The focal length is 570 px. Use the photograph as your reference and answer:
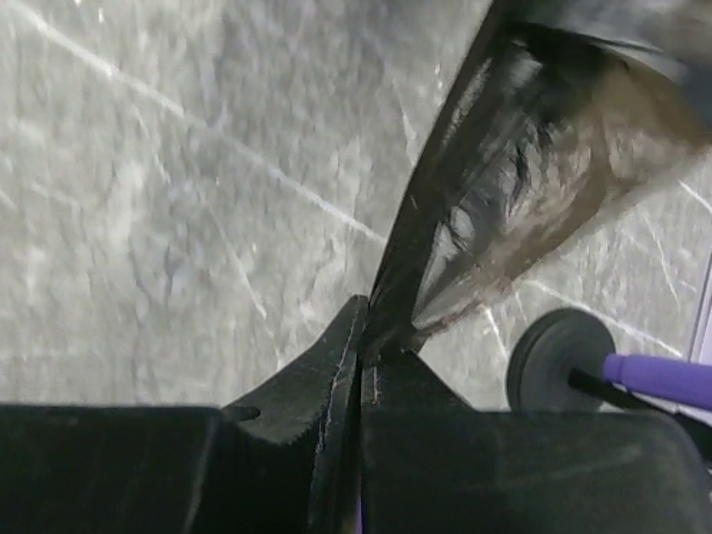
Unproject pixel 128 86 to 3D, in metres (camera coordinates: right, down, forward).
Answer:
(-0.129, -0.103, 0.322)

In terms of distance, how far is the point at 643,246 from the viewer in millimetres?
511

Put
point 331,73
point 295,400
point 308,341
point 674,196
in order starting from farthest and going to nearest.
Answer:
point 674,196 > point 308,341 > point 331,73 > point 295,400

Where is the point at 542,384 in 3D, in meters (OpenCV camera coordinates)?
(0.157, 0.099, 0.471)

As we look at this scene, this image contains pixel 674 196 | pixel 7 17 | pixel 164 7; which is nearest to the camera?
pixel 7 17

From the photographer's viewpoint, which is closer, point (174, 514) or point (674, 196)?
point (174, 514)

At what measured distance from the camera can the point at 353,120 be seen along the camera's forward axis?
0.377m

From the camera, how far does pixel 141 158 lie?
33.2cm

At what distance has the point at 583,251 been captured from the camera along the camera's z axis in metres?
0.481

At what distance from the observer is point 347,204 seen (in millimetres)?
387

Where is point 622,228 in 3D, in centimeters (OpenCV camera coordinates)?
(24.1, -3.5, 49.5)

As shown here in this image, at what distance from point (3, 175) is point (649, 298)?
0.526 m

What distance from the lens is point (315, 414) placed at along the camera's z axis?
0.078m

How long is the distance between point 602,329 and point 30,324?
437mm

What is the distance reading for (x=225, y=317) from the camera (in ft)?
1.214

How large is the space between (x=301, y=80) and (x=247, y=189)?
78mm

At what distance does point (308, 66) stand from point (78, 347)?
0.723 ft

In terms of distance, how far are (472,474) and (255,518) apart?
0.022 meters

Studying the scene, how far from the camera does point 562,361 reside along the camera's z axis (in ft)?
1.554

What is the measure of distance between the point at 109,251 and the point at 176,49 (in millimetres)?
124

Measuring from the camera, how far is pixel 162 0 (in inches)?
12.58

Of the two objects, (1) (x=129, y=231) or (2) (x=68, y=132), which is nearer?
(2) (x=68, y=132)

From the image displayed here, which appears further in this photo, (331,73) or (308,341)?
(308,341)
